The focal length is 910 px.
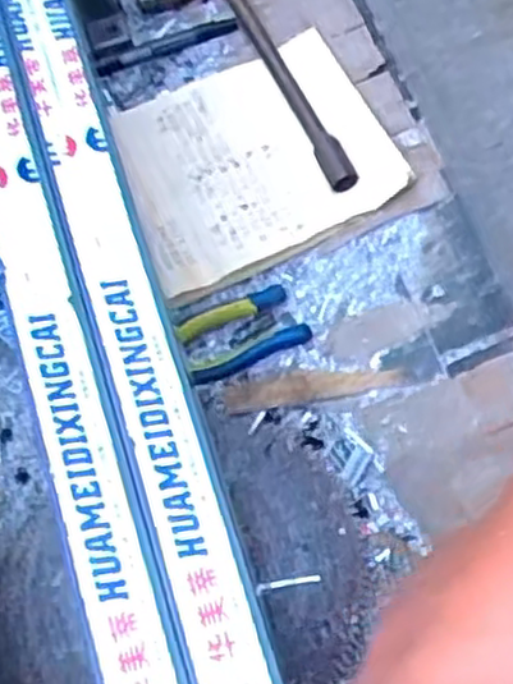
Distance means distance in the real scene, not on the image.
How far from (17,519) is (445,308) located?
1.164 feet

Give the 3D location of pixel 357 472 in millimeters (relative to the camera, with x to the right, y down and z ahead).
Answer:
(73, 95, 656)

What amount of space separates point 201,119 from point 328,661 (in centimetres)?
43.7

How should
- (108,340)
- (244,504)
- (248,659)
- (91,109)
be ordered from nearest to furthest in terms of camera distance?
1. (248,659)
2. (108,340)
3. (91,109)
4. (244,504)

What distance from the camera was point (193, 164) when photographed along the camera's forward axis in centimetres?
75.0

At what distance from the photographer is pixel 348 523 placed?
64.6 centimetres

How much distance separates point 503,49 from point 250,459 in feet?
4.075

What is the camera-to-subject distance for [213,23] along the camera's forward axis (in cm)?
80.9

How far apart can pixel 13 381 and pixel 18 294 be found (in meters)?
0.188

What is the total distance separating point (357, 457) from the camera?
657 millimetres

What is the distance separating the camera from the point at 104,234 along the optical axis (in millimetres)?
566

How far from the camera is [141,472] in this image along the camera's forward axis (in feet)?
1.669

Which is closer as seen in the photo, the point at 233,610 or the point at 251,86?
the point at 233,610

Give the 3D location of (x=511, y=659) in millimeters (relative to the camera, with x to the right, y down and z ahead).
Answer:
(93, 116, 326)

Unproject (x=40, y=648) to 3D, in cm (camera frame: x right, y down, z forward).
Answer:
(-14.7, 21.1, 64.3)

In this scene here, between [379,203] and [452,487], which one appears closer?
[452,487]

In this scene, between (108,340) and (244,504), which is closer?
(108,340)

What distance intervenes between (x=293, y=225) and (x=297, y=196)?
0.089 ft

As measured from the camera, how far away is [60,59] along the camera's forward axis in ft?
2.026

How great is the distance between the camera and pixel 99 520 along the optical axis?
0.502 meters

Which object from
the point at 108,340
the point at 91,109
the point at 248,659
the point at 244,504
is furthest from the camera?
the point at 244,504

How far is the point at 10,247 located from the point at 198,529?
8.24 inches

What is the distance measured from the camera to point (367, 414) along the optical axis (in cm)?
67.5
